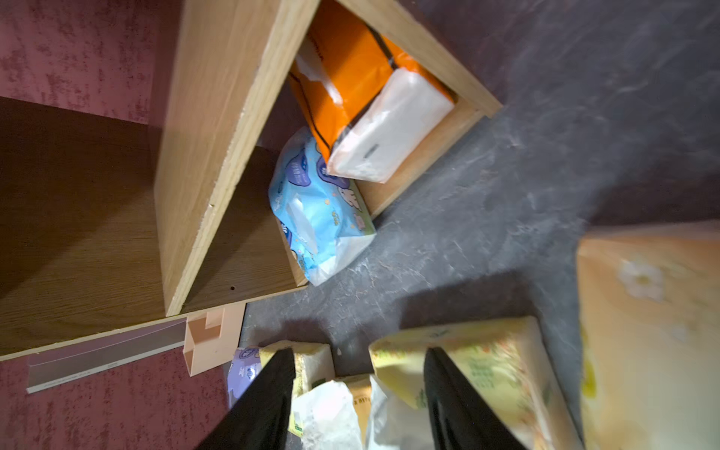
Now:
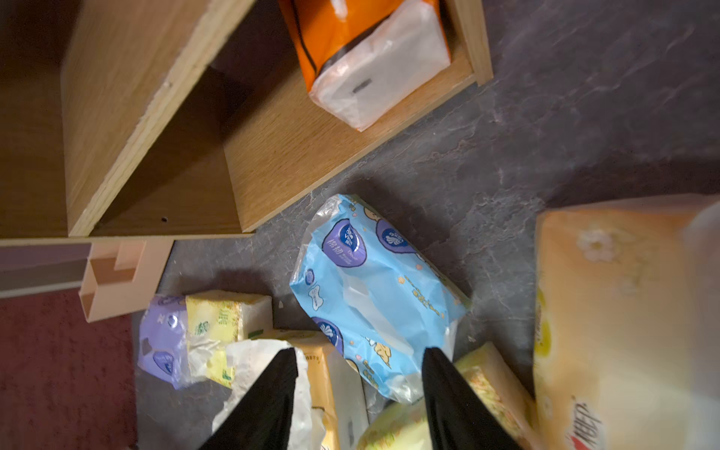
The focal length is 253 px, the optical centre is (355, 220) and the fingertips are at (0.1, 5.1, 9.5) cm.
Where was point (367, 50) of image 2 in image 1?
[367, 123]
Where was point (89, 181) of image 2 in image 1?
[174, 275]
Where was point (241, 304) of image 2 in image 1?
[302, 356]
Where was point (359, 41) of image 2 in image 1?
[359, 119]
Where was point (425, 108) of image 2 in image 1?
[438, 151]
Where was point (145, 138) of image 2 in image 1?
[204, 242]
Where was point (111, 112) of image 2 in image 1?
[181, 223]
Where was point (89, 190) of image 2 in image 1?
[175, 282]
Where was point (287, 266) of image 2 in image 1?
[339, 313]
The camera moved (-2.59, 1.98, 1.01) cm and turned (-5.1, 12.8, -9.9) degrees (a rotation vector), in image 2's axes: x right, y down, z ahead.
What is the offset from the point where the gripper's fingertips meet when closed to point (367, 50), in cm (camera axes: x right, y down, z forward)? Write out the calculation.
Same point in image 1: (367, 123)
Lens distortion: small, but non-square pixels can throw off triangulation
Depth ~ 15.4 cm
Right of the camera ~ 0.7 cm
Down from the camera ~ -9.7 cm
Offset = (right, down, depth) - fingertips = (0.7, -9.7, 15.4) - (0.1, 5.1, 9.5) = (0.6, -14.8, 5.9) cm
Would closing now pinch that exact spot? no
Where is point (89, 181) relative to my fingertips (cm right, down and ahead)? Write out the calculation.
Same point in image 1: (174, 275)
Lens distortion: small, but non-square pixels can throw off triangulation
Depth ~ 17.1 cm
Right of the camera ~ -18.1 cm
Down from the camera ~ -2.4 cm
Offset = (right, down, depth) - fingertips = (-18.1, -2.4, 17.1) - (0.1, 5.1, 9.5) = (-18.2, -7.5, 7.6) cm
Would closing now pinch that exact spot? no
